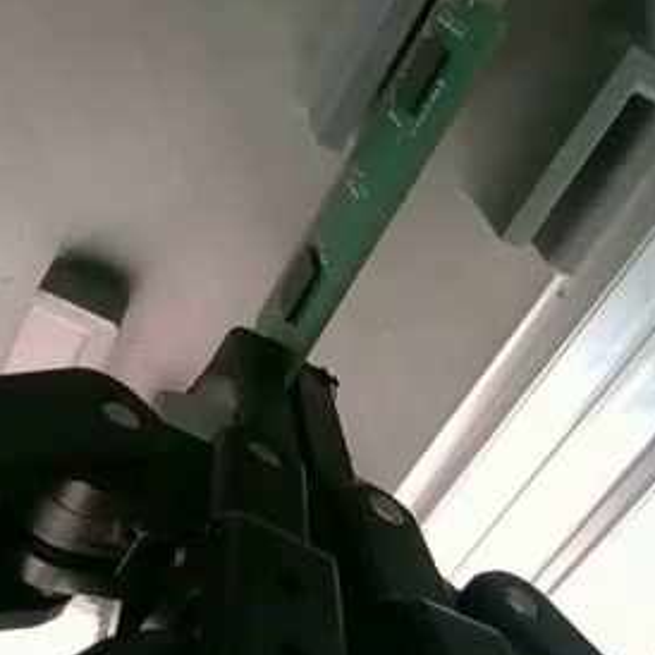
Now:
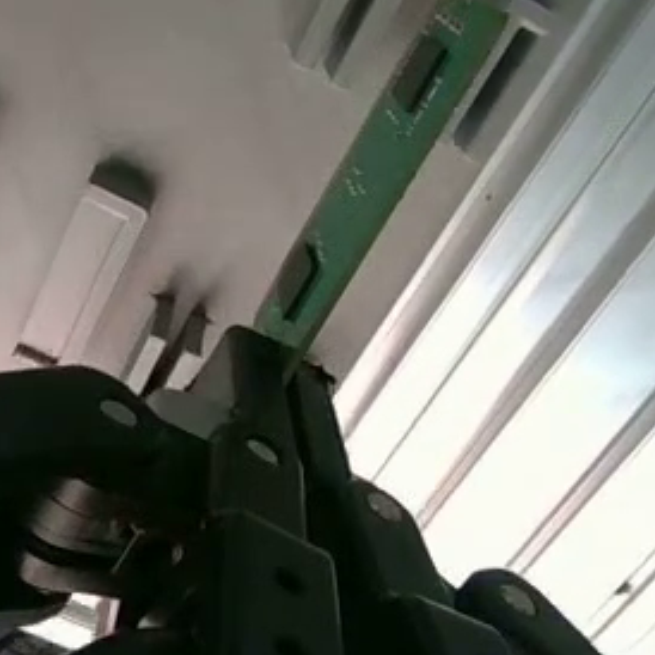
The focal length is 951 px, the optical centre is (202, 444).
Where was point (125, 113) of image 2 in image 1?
[90, 195]
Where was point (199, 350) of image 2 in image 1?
hidden
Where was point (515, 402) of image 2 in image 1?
[588, 543]
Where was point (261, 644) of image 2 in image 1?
on the gripper
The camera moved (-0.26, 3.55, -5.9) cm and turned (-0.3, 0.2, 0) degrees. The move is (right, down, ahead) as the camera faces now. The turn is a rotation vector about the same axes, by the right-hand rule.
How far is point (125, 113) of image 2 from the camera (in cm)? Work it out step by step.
In image 1: (90, 195)
Lens distortion: small
Without the rotation = (90, 195) rotated by (0.3, -0.2, 0) degrees = (86, 190)
Disparity in y = 190 - 113 = 77 px
Pixels from centre = 190 - 444 = -254 px
Depth = (focal length · move down - pixels from centre · move ahead) / disparity = (951 · 3.55 - (-254) · (-5.9)) / 77 = (3376.05 - 1498.6) / 77 = 1877.45 / 77 = 24.4 cm
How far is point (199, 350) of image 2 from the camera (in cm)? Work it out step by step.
In image 1: hidden, so can't triangulate
Depth by eye ≈ 26.0 cm
